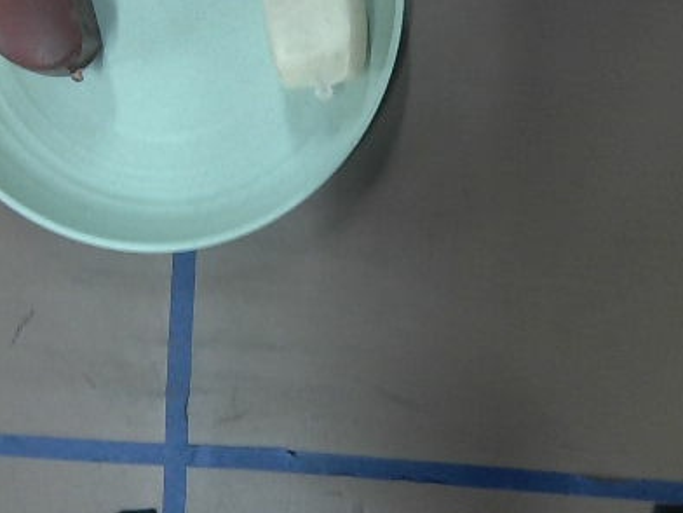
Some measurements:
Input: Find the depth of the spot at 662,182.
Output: 34.1 centimeters.
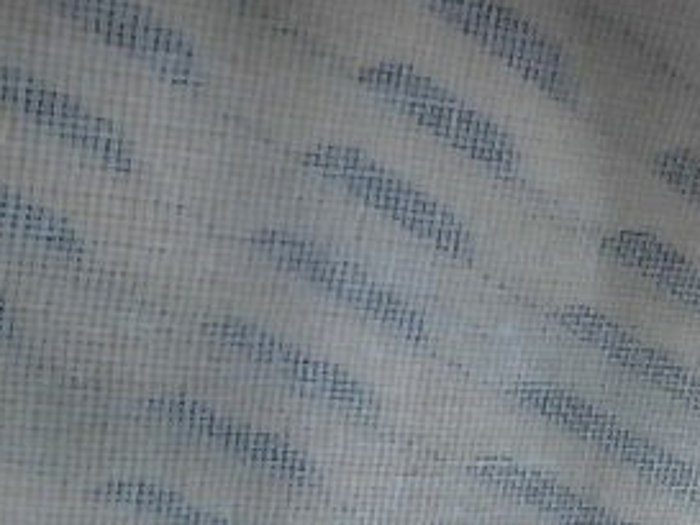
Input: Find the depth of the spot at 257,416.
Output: 18.9 centimeters.
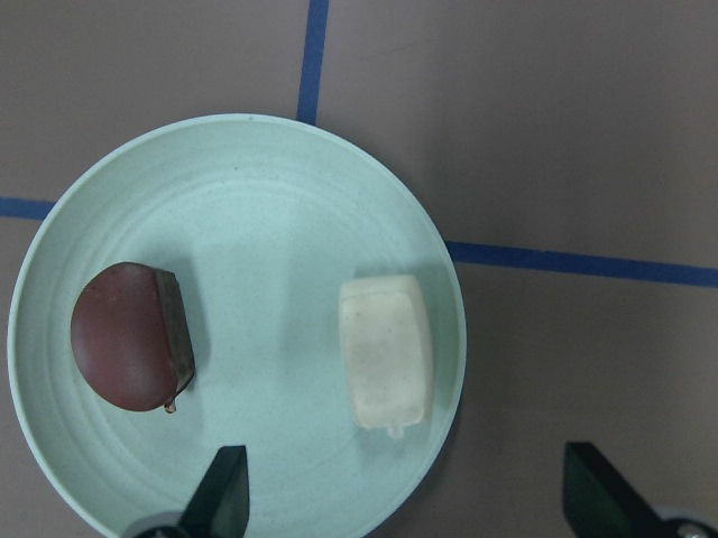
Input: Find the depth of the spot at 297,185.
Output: 24.8 centimeters.
